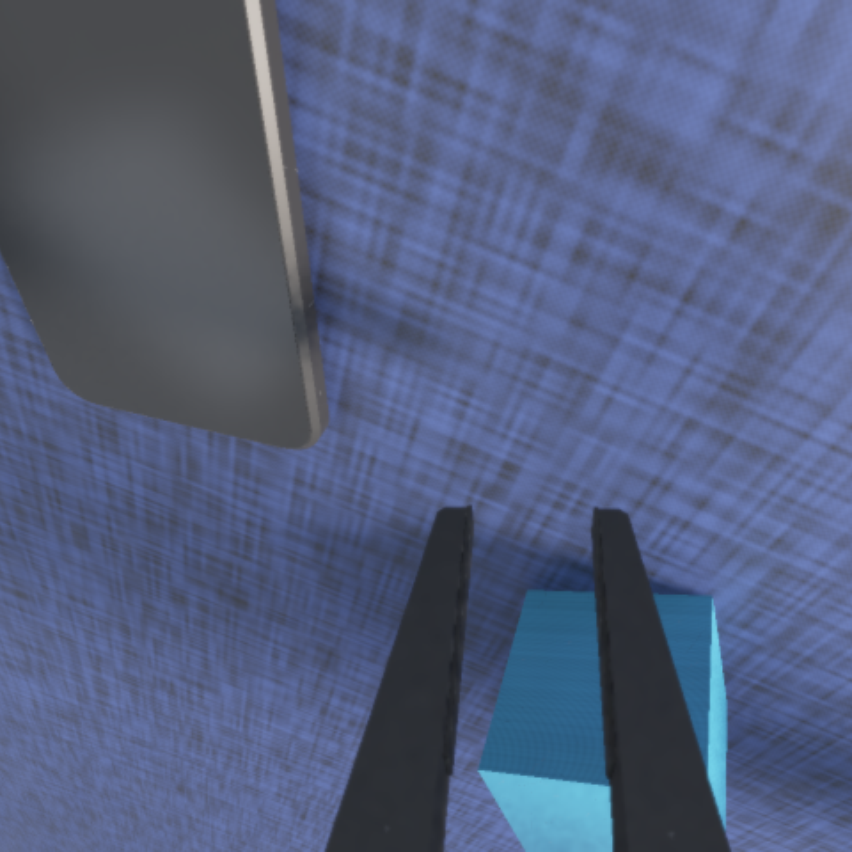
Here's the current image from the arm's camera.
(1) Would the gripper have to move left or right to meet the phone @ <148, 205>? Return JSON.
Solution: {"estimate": "left"}
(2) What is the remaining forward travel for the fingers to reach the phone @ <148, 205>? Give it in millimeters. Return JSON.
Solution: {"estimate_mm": 50}
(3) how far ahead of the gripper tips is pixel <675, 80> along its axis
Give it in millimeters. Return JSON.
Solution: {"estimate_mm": 39}
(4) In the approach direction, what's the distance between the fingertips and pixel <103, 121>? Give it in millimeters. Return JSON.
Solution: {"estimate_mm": 52}
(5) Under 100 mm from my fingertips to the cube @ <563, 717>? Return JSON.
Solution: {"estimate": true}
